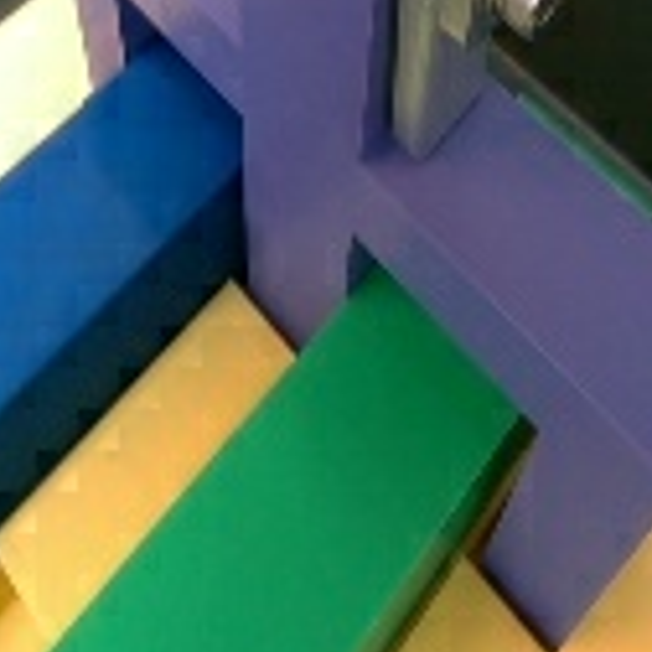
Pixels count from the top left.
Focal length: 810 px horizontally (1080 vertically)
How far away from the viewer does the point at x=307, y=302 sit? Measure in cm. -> About 18.5 cm
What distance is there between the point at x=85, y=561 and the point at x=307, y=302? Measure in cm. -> About 6.3 cm
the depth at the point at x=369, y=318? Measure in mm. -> About 163 mm
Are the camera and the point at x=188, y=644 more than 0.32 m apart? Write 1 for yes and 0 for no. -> 0
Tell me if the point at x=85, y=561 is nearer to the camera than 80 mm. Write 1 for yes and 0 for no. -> 0
